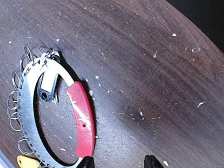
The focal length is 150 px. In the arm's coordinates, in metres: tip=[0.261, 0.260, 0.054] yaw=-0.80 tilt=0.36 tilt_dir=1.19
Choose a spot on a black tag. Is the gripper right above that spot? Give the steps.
Black tag: pixel (47, 87)
Where the gripper would land: (125, 136)
Gap right in the image ≈ -0.076 m
Gap up in the image ≈ 0.046 m
Image right, in the arm's axes = (cos(yaw), sin(yaw)) = (cos(-0.80), sin(-0.80)) = (0.697, -0.717)
Image up, in the arm's axes = (-sin(yaw), cos(yaw)) = (0.717, 0.697)
Move = gap right × image right + gap up × image up = -0.076 × (0.697, -0.717) + 0.046 × (0.717, 0.697) = (-0.020, 0.087) m
Target = tip + move = (0.261, 0.260) + (-0.020, 0.087) = (0.241, 0.347) m
Distance to move = √((-0.020)² + 0.087²) = 0.089 m
Lined up (within 0.02 m)? 0.089 ≥ 0.02, so no
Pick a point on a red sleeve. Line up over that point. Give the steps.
Red sleeve: pixel (82, 123)
Where the gripper would land: (125, 136)
Gap right in the image ≈ -0.040 m
Gap up in the image ≈ 0.014 m
Image right, in the arm's axes = (cos(yaw), sin(yaw)) = (cos(-0.80), sin(-0.80)) = (0.697, -0.717)
Image up, in the arm's axes = (-sin(yaw), cos(yaw)) = (0.717, 0.697)
Move = gap right × image right + gap up × image up = -0.040 × (0.697, -0.717) + 0.014 × (0.717, 0.697) = (-0.018, 0.038) m
Target = tip + move = (0.261, 0.260) + (-0.018, 0.038) = (0.243, 0.298) m
Distance to move = √((-0.018)² + 0.038²) = 0.042 m
Lined up before the move (within 0.02 m)? 0.042 ≥ 0.02, so no
